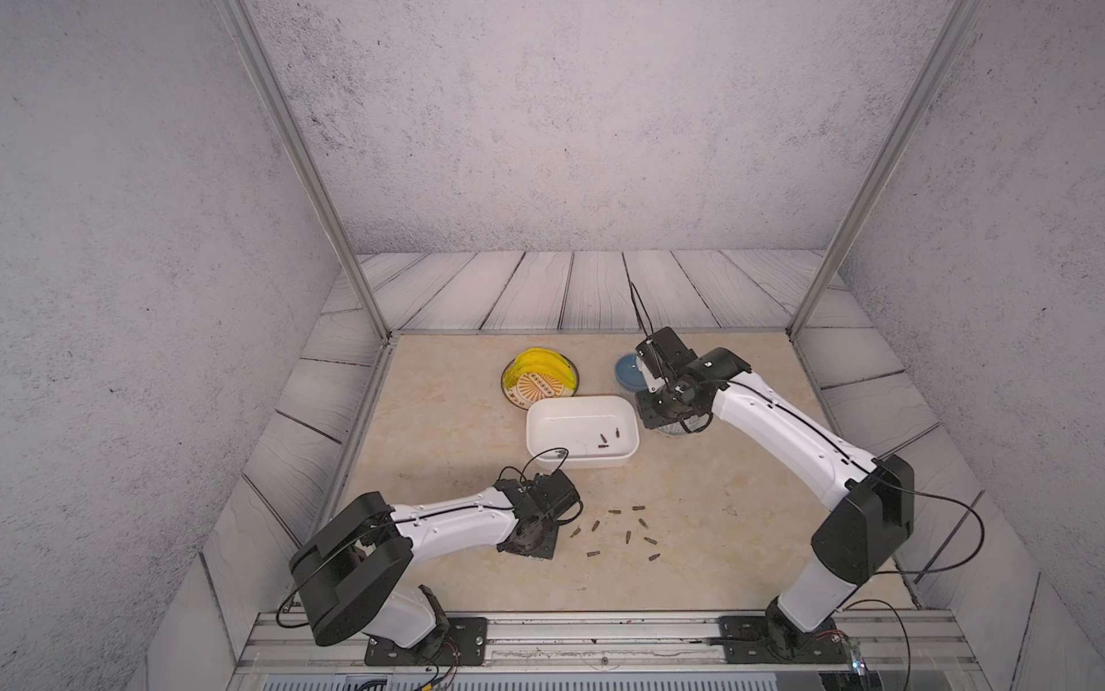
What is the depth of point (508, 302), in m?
1.193
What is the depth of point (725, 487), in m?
0.933
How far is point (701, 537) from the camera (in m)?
0.867
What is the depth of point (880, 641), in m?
0.754
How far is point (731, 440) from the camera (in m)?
1.006
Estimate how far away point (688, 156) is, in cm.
90.6
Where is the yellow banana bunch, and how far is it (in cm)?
(534, 360), 109.3 cm
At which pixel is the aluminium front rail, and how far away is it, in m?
(909, 645), 0.715 m
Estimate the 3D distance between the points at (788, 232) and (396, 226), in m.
0.930
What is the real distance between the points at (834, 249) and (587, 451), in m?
0.766
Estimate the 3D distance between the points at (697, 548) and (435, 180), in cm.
93.8
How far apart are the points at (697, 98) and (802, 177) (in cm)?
30.4
